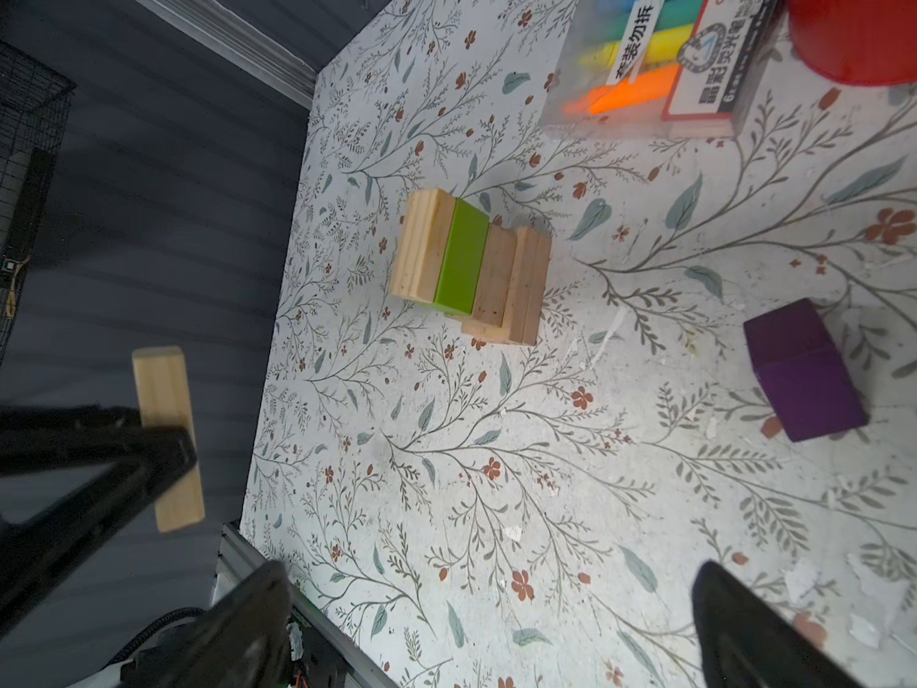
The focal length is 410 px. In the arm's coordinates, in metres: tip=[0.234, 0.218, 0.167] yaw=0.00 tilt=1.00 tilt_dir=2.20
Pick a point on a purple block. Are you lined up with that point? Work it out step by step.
Purple block: pixel (799, 367)
Going straight down, the gripper lands at: (695, 523)
Offset right in the image: about 0.057 m
Offset up in the image: about 0.062 m
Image right, in the arm's axes = (cos(yaw), sin(yaw)) = (cos(0.00), sin(0.00)) = (1.000, 0.000)
Image up, in the arm's axes = (-sin(yaw), cos(yaw)) = (0.000, 1.000)
Move = offset right * image right + offset up * image up = 0.057 * (1.000, 0.000) + 0.062 * (0.000, 1.000) = (0.057, 0.062) m
Goal = tip + move = (0.234, 0.218) + (0.057, 0.062) = (0.291, 0.280) m
Length of the move = sqrt(0.057^2 + 0.062^2) = 0.084 m
Lined up (within 0.02 m)? 0.084 >= 0.02, so no
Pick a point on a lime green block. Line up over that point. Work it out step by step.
Lime green block: pixel (470, 221)
Going straight down, the gripper lands at: (695, 523)
Offset right in the image: about -0.083 m
Offset up in the image: about 0.162 m
Image right, in the arm's axes = (cos(yaw), sin(yaw)) = (cos(0.00), sin(0.00)) = (1.000, 0.000)
Image up, in the arm's axes = (-sin(yaw), cos(yaw)) = (0.000, 1.000)
Move = offset right * image right + offset up * image up = -0.083 * (1.000, 0.000) + 0.162 * (0.000, 1.000) = (-0.083, 0.162) m
Goal = tip + move = (0.234, 0.218) + (-0.083, 0.162) = (0.151, 0.380) m
Length of the move = sqrt((-0.083)^2 + 0.162^2) = 0.182 m
Lined up already (within 0.02 m)? 0.182 >= 0.02, so no
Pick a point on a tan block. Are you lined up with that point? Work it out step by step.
Tan block: pixel (494, 277)
Going straight down, the gripper lands at: (695, 523)
Offset right in the image: about -0.090 m
Offset up in the image: about 0.141 m
Image right, in the arm's axes = (cos(yaw), sin(yaw)) = (cos(0.00), sin(0.00)) = (1.000, 0.000)
Image up, in the arm's axes = (-sin(yaw), cos(yaw)) = (0.000, 1.000)
Move = offset right * image right + offset up * image up = -0.090 * (1.000, 0.000) + 0.141 * (0.000, 1.000) = (-0.090, 0.141) m
Goal = tip + move = (0.234, 0.218) + (-0.090, 0.141) = (0.144, 0.359) m
Length of the move = sqrt((-0.090)^2 + 0.141^2) = 0.167 m
Lined up (within 0.02 m)? 0.167 >= 0.02, so no
